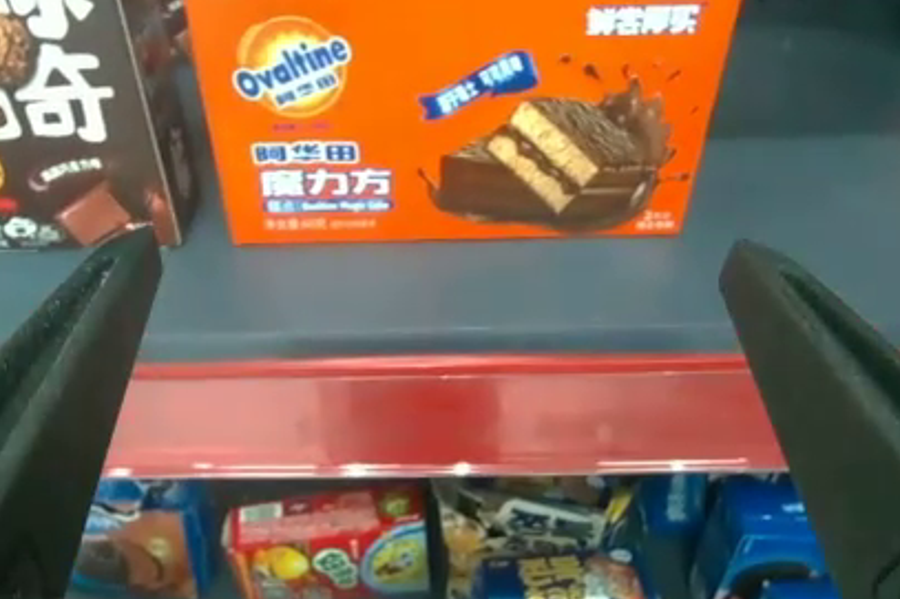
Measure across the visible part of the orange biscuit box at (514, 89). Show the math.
Real size ≈ 17.4 cm
Endpoints: (203, 100), (718, 82)
Apparent size = sqrt((718 - 203)^2 + (100 - 82)^2) = 515 px
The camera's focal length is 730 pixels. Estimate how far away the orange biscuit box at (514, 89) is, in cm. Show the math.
Depth = focal length * real size / apparent size = 730 * 17.4 / 515 = 24.7 cm
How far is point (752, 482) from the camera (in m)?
0.54
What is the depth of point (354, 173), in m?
0.27
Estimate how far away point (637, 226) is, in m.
0.27
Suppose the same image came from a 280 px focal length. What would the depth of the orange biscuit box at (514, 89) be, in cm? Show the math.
Depth = focal length * real size / apparent size = 280 * 17.4 / 515 = 9.5 cm
